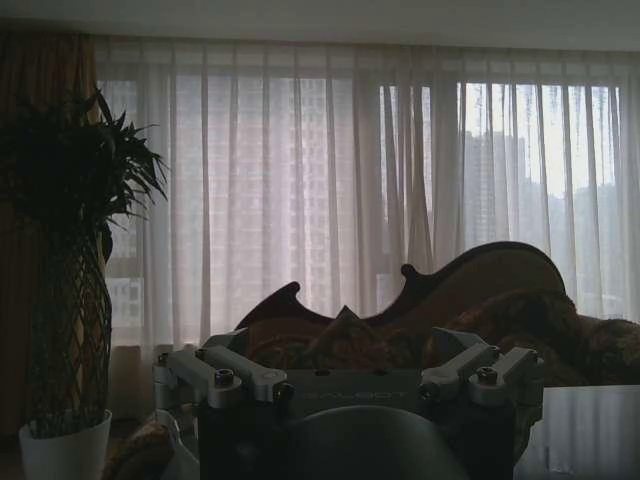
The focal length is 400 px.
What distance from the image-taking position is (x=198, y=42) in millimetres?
2412

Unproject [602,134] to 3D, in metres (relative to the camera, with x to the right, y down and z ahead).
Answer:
(1.905, -0.733, 2.628)

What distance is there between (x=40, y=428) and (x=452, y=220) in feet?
7.863

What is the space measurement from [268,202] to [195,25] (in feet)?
3.498

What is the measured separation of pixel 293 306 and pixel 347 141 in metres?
1.185

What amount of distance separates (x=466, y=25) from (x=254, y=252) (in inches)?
69.82

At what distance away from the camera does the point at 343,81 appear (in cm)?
250.6

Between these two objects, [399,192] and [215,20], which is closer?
[215,20]

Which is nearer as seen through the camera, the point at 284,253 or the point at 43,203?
the point at 43,203

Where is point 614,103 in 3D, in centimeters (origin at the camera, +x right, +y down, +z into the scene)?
(199.9, -94.9, 264.6)

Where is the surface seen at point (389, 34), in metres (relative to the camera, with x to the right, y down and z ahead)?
(0.402, -1.221, 2.286)

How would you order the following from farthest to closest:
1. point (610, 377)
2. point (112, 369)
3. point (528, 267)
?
1. point (112, 369)
2. point (528, 267)
3. point (610, 377)

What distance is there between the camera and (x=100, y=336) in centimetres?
164.9

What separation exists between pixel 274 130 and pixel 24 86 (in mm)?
1407

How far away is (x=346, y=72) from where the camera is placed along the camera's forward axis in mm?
2509

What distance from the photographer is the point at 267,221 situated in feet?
8.019

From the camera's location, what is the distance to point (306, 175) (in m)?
2.472

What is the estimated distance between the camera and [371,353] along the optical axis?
1.508 m

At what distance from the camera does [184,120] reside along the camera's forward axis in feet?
7.947

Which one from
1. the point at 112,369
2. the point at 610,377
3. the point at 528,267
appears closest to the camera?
the point at 610,377

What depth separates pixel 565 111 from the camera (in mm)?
2614

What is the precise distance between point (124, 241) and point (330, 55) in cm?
174.2

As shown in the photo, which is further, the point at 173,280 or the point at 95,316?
the point at 173,280
